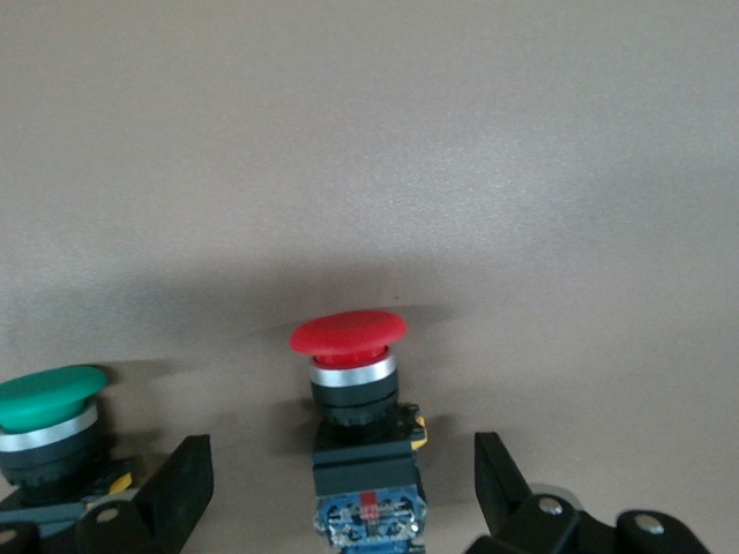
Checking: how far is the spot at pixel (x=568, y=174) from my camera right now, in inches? Approximately 6.6 inches.
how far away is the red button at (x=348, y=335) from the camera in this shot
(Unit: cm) It's roughly 15.3 centimetres from the lens.
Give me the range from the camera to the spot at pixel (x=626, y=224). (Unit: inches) I'd estimate 6.6 inches.
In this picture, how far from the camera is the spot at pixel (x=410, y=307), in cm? It's about 17.0 centimetres away.
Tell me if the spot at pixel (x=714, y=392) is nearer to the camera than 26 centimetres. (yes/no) yes
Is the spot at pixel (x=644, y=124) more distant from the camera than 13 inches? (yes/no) no
